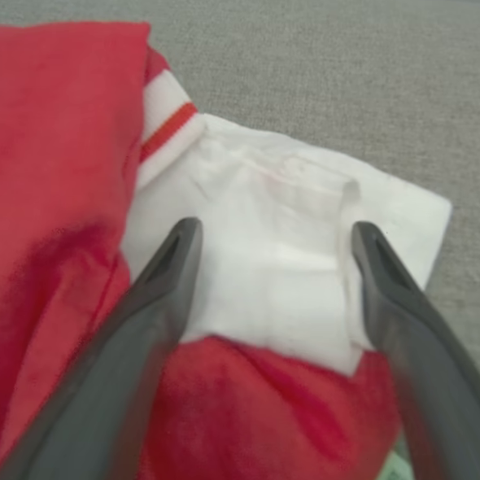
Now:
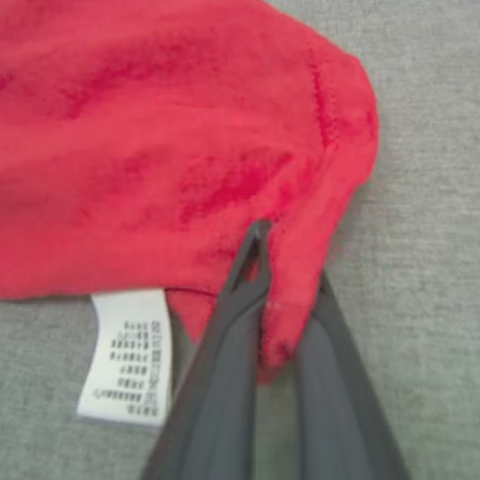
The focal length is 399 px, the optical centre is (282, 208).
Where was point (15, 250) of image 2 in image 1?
out of view
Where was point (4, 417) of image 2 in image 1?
out of view
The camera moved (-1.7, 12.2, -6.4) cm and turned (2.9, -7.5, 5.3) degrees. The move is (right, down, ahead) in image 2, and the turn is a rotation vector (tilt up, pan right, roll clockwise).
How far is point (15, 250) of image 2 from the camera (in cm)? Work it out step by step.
Match in image 1: out of view, so can't triangulate
Depth ≈ 11.2 cm
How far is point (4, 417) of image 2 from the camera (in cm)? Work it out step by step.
Match in image 1: out of view, so can't triangulate
Depth ≈ 9.5 cm
